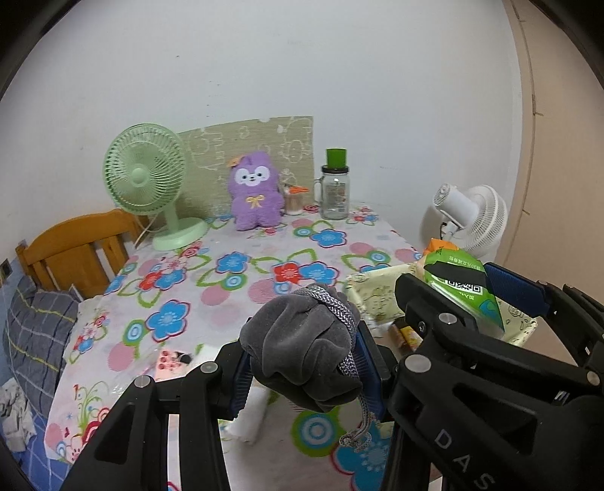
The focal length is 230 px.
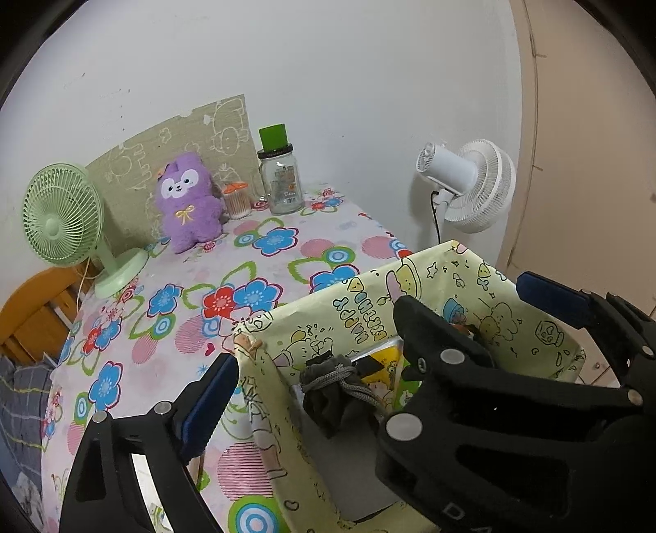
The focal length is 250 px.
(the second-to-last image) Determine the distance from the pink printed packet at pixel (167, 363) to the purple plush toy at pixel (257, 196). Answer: 0.438 m or so.
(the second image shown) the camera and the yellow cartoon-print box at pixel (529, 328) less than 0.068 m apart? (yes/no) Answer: No
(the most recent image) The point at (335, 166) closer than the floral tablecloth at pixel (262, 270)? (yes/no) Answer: No
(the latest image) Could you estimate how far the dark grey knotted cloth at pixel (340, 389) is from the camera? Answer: The camera is 0.163 m from the dark grey knotted cloth at pixel (340, 389).
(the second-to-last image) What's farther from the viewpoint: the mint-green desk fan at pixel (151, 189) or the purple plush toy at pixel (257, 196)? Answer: The farther one is the purple plush toy.
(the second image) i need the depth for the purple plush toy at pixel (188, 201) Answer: About 0.430 m from the camera.
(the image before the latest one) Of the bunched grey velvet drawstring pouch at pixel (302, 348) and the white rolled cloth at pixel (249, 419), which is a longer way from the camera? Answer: The white rolled cloth lies farther out.
